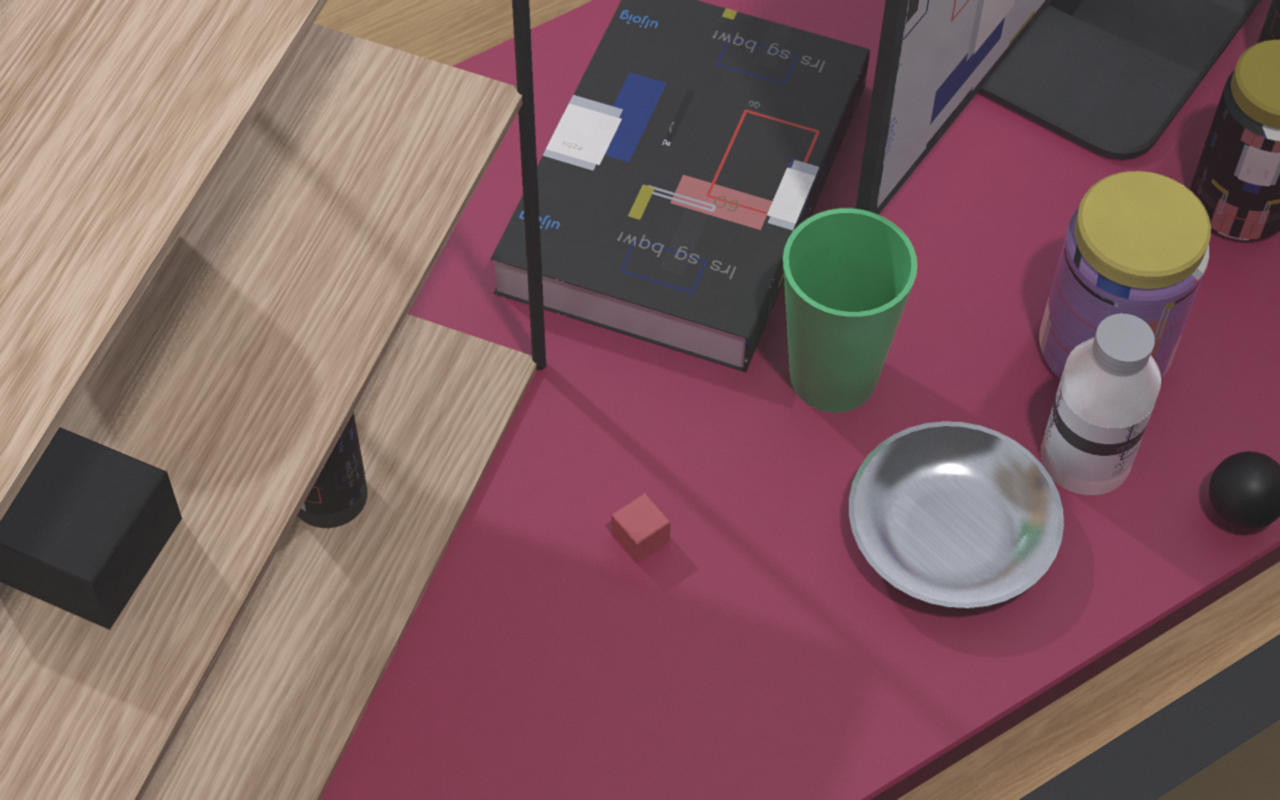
(1) At what distance from the camera does the book @ 685,175 appear?
Solution: 1.34 meters
(2) How far away from the viewer does the cube @ 640,528 sit?
Solution: 1.23 meters
(3) Please compare the spot at 79,124 and the spot at 1276,181 and say which is nearer to the camera.
Solution: The spot at 79,124
(4) If I'm looking through this camera, how far away is the cup @ 847,280?
Solution: 1.28 meters
